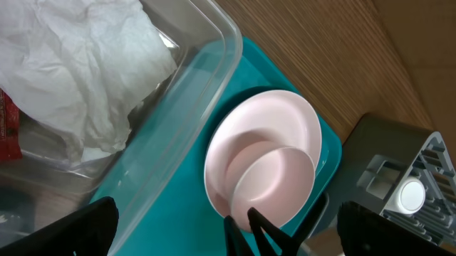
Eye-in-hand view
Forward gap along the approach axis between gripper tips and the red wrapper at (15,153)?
approx. 6.5 cm

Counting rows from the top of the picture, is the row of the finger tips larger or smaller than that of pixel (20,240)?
smaller

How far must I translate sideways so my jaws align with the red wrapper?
14.9 cm left

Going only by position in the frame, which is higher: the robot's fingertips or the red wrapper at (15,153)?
the red wrapper at (15,153)

